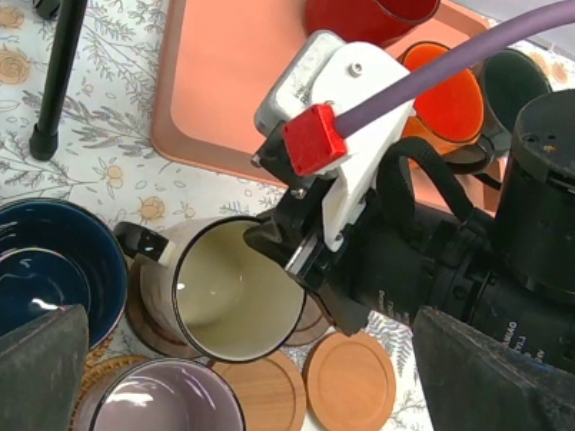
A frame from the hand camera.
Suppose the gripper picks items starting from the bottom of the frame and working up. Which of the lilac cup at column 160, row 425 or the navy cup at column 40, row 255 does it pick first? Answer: the lilac cup
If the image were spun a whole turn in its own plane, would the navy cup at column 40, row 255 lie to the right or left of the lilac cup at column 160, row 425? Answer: left
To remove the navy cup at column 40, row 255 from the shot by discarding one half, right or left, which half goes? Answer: left
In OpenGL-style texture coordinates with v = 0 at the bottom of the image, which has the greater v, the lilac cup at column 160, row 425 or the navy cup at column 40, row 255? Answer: the navy cup
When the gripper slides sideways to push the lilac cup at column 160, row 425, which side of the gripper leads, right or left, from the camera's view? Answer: left
